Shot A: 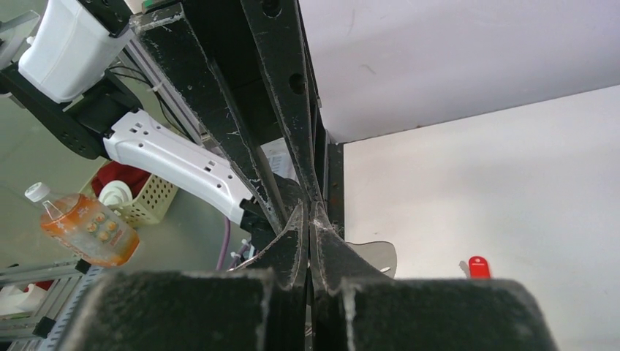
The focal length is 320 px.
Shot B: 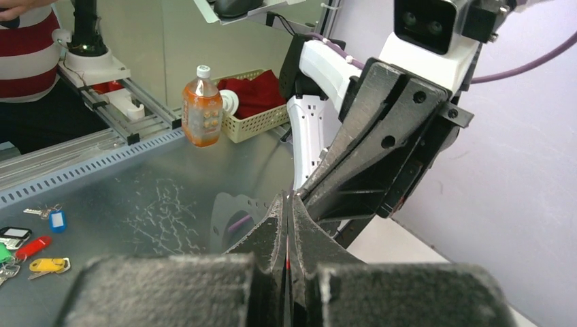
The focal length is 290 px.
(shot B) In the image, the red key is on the left.
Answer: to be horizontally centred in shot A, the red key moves left.
